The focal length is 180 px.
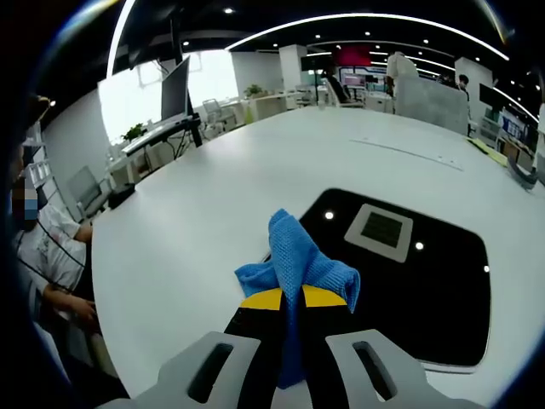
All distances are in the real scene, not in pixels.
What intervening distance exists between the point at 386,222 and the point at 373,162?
16.6 cm

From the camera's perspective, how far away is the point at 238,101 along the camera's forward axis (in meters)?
3.54

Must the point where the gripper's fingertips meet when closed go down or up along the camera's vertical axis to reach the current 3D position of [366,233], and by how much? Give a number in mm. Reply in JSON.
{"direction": "up", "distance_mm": 32}

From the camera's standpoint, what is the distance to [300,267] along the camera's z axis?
0.386 feet

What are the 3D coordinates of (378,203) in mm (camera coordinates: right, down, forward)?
(114, -7, 195)

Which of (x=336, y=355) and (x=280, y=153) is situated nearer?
(x=336, y=355)

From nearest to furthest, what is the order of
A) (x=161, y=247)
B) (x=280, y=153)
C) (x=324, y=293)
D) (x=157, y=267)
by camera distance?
(x=324, y=293) → (x=157, y=267) → (x=161, y=247) → (x=280, y=153)

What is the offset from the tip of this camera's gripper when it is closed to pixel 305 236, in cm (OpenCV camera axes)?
(0.5, -3.4, 1.2)

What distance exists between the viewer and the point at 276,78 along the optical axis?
17.165 ft

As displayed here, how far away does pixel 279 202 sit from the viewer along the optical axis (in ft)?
0.75

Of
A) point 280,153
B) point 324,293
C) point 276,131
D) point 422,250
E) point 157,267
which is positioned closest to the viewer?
point 324,293

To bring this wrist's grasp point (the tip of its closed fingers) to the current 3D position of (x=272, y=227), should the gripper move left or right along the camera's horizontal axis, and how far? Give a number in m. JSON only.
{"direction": "left", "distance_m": 0.020}

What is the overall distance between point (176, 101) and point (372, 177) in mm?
718

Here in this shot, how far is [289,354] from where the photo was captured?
0.277 feet

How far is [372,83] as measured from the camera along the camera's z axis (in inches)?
176.22

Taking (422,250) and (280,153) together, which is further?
(280,153)

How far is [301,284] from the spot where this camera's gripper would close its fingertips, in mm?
19

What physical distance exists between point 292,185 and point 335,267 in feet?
0.53

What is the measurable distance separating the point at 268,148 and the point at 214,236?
271mm

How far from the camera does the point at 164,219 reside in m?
0.24

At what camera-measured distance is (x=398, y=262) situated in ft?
0.43

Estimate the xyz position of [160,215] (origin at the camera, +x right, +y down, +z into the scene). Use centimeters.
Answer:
(-20.6, 1.0, 24.8)

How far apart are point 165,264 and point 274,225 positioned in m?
0.14

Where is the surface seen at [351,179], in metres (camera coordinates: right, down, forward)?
(0.100, -0.045, 0.254)

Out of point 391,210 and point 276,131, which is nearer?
point 391,210

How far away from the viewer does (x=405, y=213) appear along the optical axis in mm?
175

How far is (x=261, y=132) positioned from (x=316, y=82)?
341.3 cm
